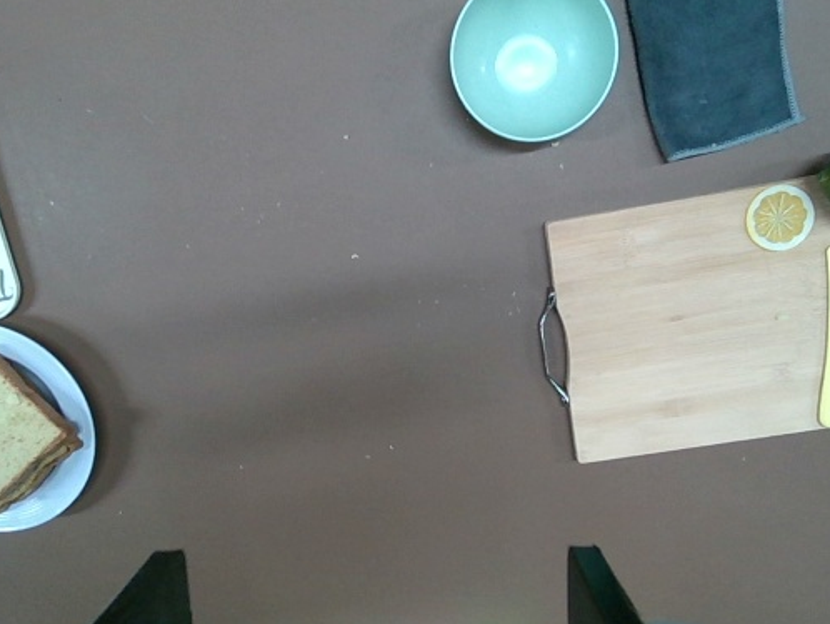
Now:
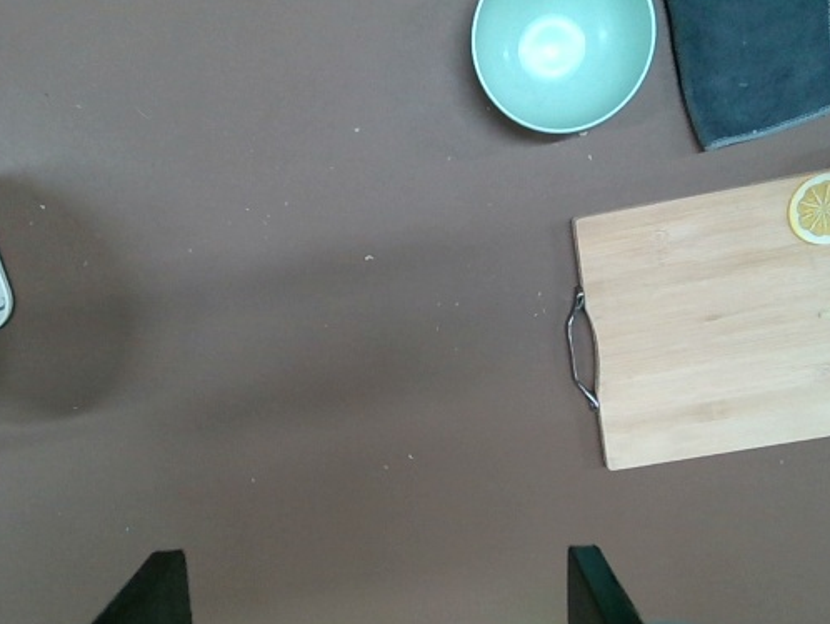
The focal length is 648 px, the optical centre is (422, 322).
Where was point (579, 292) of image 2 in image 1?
[550, 292]
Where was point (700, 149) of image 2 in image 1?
[664, 160]
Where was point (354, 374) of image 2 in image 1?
[339, 366]
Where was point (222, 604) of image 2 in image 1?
[208, 589]
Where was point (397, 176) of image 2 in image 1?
[382, 180]
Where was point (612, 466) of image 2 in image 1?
[582, 459]
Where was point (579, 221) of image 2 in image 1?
[550, 224]
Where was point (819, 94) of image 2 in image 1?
[772, 111]
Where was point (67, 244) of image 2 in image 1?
[73, 238]
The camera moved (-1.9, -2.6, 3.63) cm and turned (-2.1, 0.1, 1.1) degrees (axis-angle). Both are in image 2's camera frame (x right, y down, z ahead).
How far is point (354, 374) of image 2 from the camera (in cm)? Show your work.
In image 1: (339, 366)
Lens distortion: small
Without the rotation = (339, 366) rotated by (2.1, -0.1, -1.1) degrees = (339, 344)
Parallax in y = 344 - 374 = -30 px
Pixels from centre = 344 - 322 = 22 px
Depth = (focal length * move down - pixels from centre * move ahead) / parallax = (648 * (-2.6) - 22 * 3.63) / (-30) = (-1684.8 - 79.86) / (-30) = -1764.66 / (-30) = 58.8 cm
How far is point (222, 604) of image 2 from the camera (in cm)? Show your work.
In image 1: (208, 589)
Lens distortion: small
Without the rotation = (208, 589) rotated by (2.1, -0.1, -1.1) degrees = (215, 566)
Parallax in y = 566 - 604 = -38 px
Pixels from centre = 566 - 322 = 244 px
Depth = (focal length * move down - pixels from centre * move ahead) / parallax = (648 * (-2.6) - 244 * 3.63) / (-38) = (-1684.8 - 885.72) / (-38) = -2570.52 / (-38) = 67.6 cm
